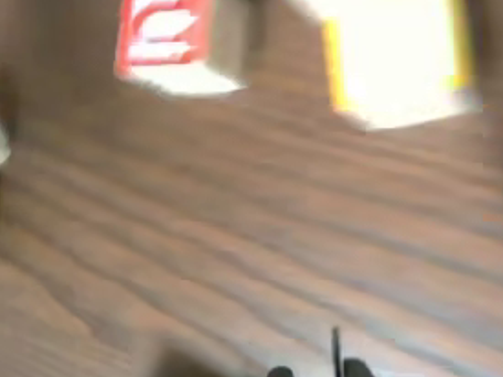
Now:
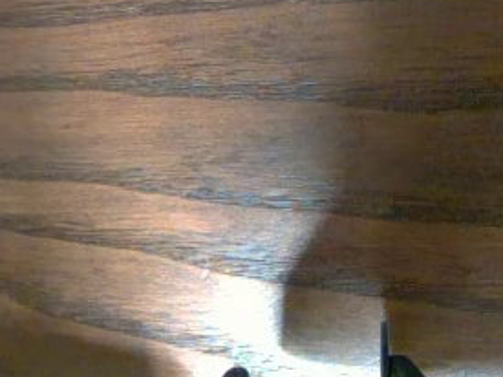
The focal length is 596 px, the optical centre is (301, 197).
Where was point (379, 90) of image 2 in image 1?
out of view
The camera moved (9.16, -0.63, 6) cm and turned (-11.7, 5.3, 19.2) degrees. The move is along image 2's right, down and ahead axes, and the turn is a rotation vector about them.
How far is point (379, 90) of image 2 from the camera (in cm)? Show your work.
Same point in image 1: out of view, so can't triangulate
Depth by eye ≈ 9.4 cm
